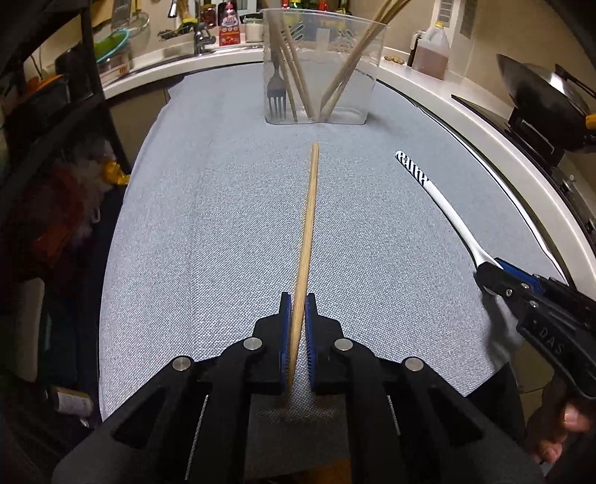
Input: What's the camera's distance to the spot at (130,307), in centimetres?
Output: 11.4 centimetres
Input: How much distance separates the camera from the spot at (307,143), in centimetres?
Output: 23.5 centimetres
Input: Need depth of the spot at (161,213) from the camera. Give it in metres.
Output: 0.162 metres
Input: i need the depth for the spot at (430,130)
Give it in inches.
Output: 11.9 inches
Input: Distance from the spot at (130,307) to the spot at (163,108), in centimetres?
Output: 40.4 centimetres
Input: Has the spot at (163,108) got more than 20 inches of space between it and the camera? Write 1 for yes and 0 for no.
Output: 0
